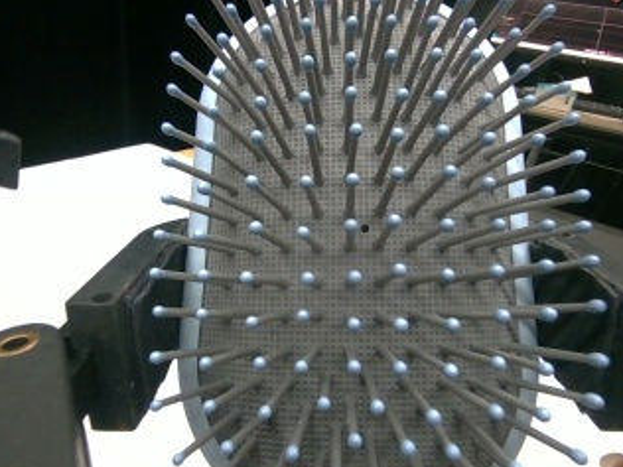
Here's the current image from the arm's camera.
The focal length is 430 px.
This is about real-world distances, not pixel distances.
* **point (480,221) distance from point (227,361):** 5.6 cm
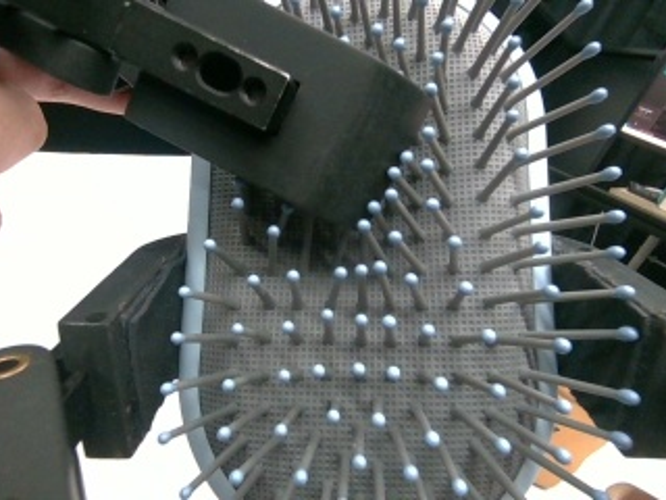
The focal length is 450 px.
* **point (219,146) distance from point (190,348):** 3.7 cm
